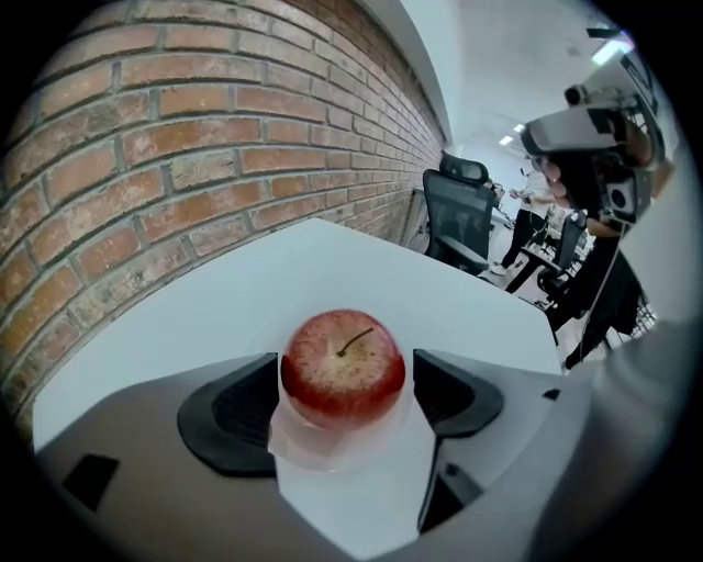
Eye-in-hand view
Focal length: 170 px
**Depth to the apple at [343, 368], please. (in centimetres) Reply in plain English.**
Somewhere near 8.0 cm.

**Tell me the distance from the viewpoint to the point at [471, 343]. (in centimetres) Reply in plain English.**
About 17.1 cm from the camera.

**I'd like to know how much farther the point at [350, 242] is than the point at [366, 285] from where the camera is. (in centimetres) Reply in plain English.**
It's 9.9 cm farther away.

